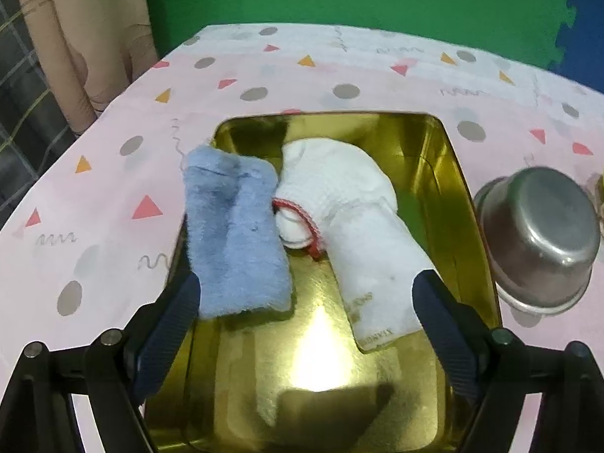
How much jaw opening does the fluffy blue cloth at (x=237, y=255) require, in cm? Around 5.4 centimeters
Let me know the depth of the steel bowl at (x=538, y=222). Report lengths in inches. Around 6.3 inches
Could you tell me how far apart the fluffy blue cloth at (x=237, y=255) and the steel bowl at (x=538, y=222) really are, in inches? Around 7.7 inches
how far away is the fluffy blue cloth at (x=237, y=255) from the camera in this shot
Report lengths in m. Around 0.174 meters
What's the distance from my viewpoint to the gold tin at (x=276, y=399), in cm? Around 14.9 centimeters
